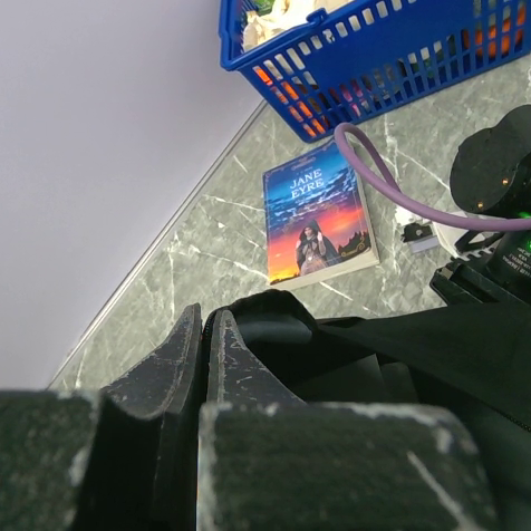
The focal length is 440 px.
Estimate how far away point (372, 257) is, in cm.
53.5
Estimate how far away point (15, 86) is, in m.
0.589
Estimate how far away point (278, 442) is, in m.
0.032
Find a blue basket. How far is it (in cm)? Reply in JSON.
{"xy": [359, 61], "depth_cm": 56.9}
